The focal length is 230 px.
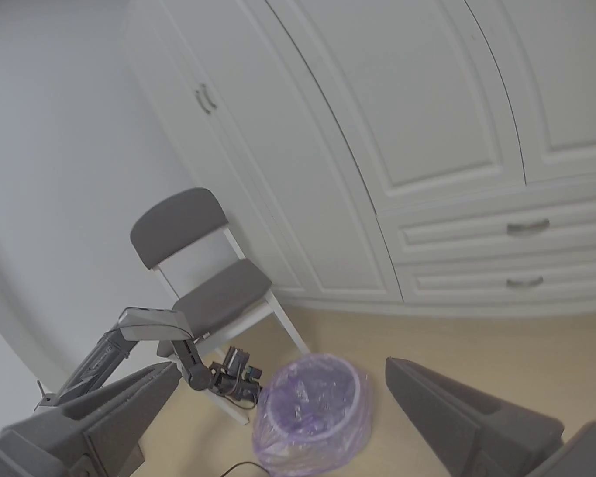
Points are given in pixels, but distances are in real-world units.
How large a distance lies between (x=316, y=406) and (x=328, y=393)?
45 millimetres

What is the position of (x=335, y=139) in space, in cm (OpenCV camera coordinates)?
(10.5, -26.9, 59.3)

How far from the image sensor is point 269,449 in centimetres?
36.3

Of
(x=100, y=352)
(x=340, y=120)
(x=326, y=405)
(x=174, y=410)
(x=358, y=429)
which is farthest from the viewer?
(x=174, y=410)

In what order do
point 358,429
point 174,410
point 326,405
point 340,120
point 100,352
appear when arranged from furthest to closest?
point 174,410 → point 340,120 → point 326,405 → point 358,429 → point 100,352

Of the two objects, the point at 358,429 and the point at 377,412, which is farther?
the point at 377,412

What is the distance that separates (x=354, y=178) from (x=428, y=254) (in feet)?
1.02

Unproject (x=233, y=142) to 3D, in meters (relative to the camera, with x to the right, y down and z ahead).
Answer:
(-0.232, -0.358, 0.782)

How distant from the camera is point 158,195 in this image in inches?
42.61

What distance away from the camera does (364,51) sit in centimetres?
42.7

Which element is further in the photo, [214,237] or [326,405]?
[214,237]

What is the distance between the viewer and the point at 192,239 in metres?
0.84

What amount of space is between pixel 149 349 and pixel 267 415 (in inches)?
33.58

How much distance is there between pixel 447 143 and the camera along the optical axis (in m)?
0.45

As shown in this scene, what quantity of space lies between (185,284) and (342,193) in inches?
38.72

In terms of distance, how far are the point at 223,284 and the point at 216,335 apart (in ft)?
0.68

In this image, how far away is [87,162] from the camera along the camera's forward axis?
0.80 meters

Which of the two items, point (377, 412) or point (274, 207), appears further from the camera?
point (274, 207)

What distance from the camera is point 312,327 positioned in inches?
39.31

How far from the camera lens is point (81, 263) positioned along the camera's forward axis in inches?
30.50

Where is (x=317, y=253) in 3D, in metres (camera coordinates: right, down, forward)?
(0.077, 0.058, 0.876)

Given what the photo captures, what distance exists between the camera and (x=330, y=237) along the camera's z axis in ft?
2.62

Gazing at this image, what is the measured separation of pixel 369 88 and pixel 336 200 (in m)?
0.33
